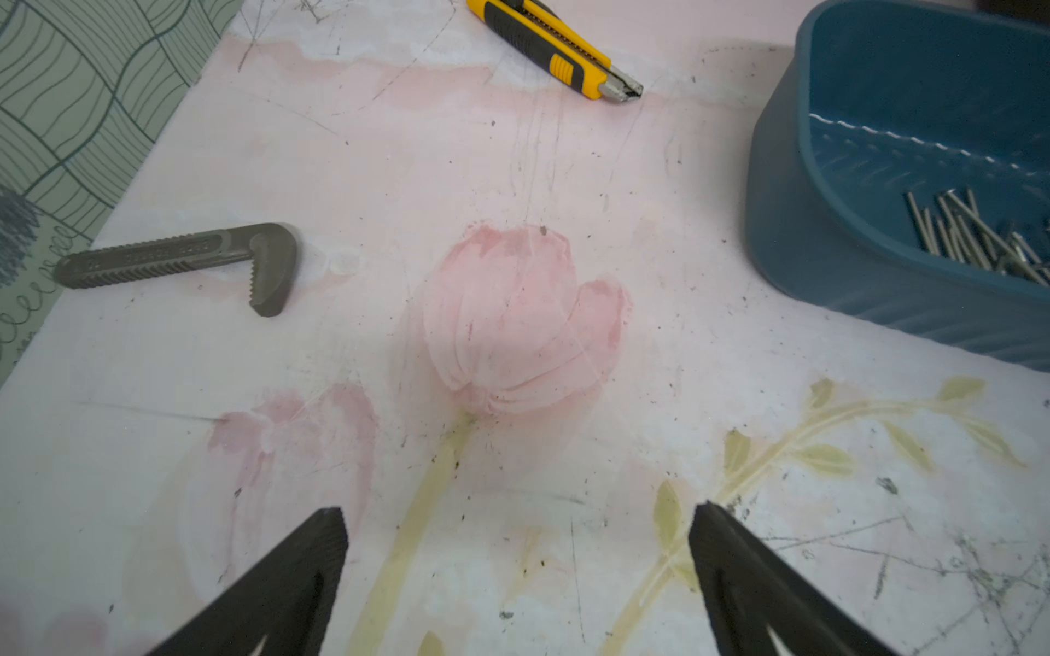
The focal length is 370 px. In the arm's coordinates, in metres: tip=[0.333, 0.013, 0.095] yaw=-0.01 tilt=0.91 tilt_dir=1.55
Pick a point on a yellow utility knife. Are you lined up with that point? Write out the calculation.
Yellow utility knife: at (523, 21)
Spot straight below the gripper: (516, 518)
Error right in the picture ≈ 0.006 m
Error up in the picture ≈ 0.290 m
Picture right, in the arm's axes = (cos(yaw), sin(yaw)) = (cos(-0.01), sin(-0.01)) = (1.000, -0.010)
Picture up, in the arm's axes = (-sin(yaw), cos(yaw)) = (0.010, 1.000)
Move = error right * picture right + error up * picture up = 0.006 * (1.000, -0.010) + 0.290 * (0.010, 1.000) = (0.009, 0.290) m
Target = tip + move = (0.333, 0.013) + (0.009, 0.290) = (0.342, 0.303) m
Distance to move = sqrt(0.009^2 + 0.290^2) = 0.290 m
Lined up (within 0.02 m)? 0.290 >= 0.02, so no
